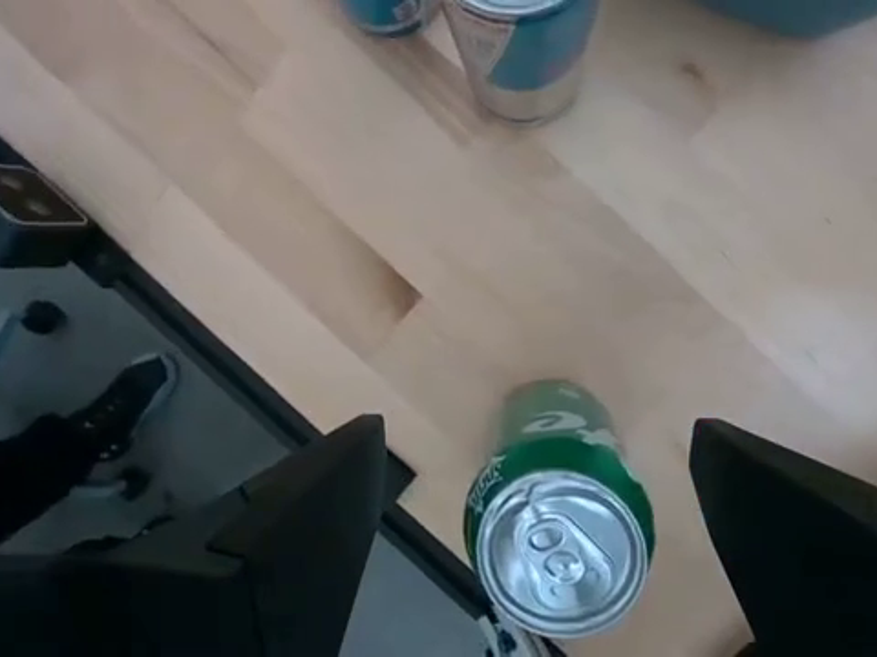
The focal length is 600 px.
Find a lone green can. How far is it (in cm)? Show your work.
Pixel: (560, 521)
Edges: (466, 552), (633, 473)
Span in the image = sqrt((633 - 466)^2 + (552 - 473)^2) = 185 px
Real span ≈ 5.9 cm
Depth = focal length * real span / span in the image = 600 * 5.9 / 185 = 19.1 cm
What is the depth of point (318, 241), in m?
0.300
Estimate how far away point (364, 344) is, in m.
0.305
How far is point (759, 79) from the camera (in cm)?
27.5
